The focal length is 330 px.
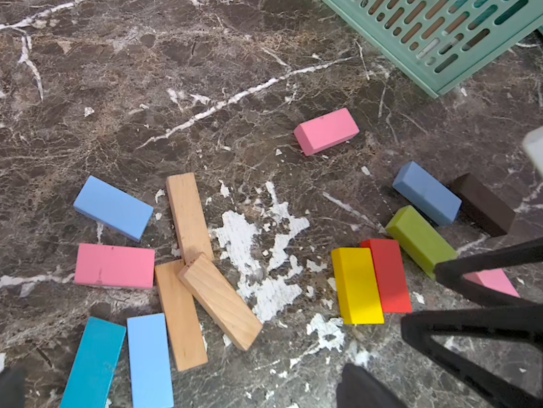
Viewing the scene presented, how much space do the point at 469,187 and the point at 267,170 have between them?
0.216 meters

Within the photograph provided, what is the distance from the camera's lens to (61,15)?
11.47 inches

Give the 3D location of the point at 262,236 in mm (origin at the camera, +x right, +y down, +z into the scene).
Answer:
(-11, 28, 309)

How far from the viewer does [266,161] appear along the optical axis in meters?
0.334

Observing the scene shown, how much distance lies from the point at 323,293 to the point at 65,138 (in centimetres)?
26.7

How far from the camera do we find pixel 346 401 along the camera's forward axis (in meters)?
0.103

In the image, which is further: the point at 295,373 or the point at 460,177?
the point at 460,177

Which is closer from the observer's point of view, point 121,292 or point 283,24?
point 121,292

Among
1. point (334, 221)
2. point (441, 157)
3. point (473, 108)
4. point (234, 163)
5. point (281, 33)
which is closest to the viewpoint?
point (234, 163)

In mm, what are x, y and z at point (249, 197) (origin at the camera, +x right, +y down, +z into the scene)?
(-23, -5, 315)

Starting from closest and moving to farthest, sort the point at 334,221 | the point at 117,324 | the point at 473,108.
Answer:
the point at 117,324 → the point at 334,221 → the point at 473,108

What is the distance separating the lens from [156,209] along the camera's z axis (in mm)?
276

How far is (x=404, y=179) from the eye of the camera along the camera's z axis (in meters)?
0.374

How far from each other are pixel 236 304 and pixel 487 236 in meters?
0.292

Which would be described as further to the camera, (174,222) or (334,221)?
(334,221)

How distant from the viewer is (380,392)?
0.091 m

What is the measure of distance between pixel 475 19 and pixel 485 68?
0.459ft

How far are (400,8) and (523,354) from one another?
0.345 m

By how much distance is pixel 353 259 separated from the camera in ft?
1.055

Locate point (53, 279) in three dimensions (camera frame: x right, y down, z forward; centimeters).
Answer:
(-17.0, 5.7, 22.6)

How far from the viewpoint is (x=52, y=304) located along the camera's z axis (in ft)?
0.725

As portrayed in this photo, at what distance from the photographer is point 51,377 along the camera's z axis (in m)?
0.209

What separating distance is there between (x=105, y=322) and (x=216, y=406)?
0.343 feet
